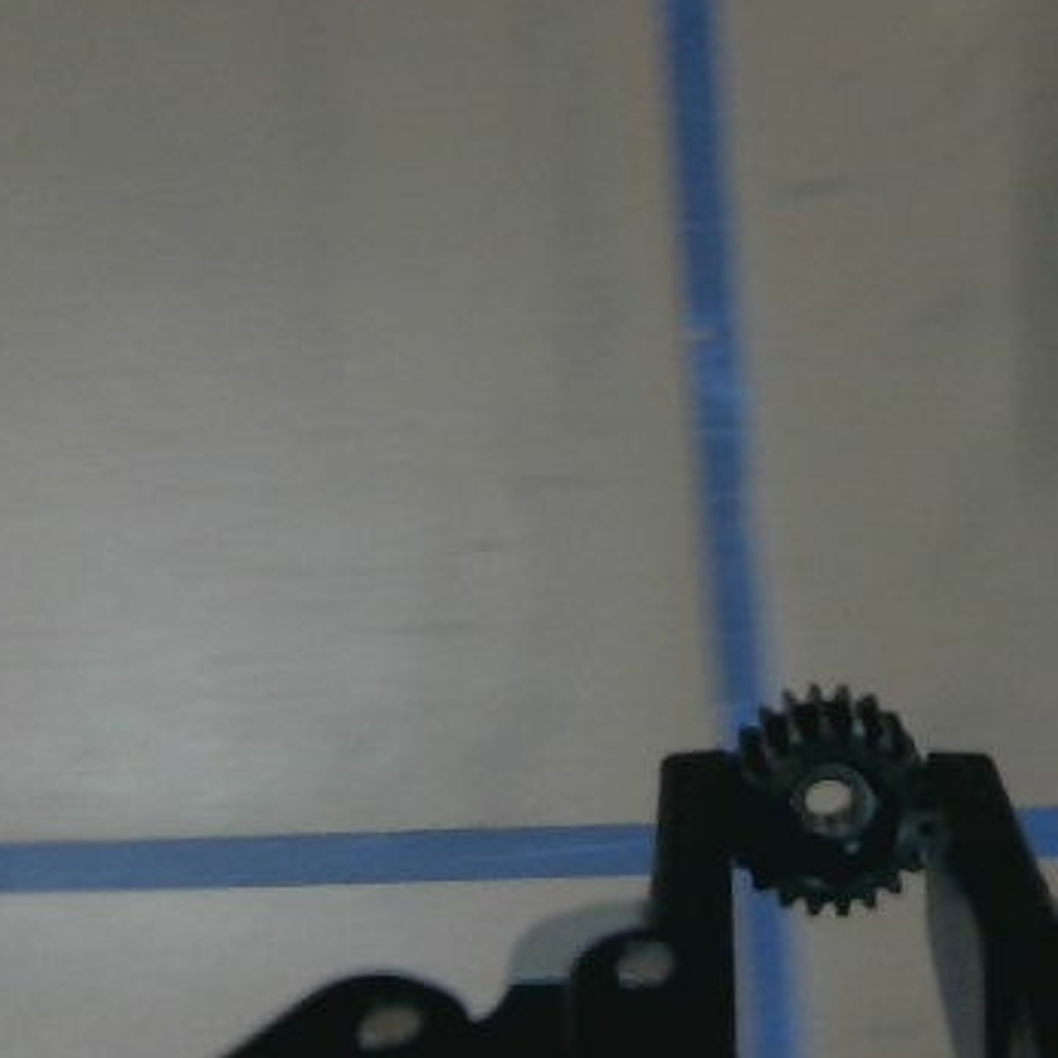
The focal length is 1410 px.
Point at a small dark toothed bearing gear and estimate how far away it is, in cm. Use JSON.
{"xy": [827, 766], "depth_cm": 14.6}
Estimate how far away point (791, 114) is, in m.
0.243
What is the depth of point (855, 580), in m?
0.251
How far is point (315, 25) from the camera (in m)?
0.243
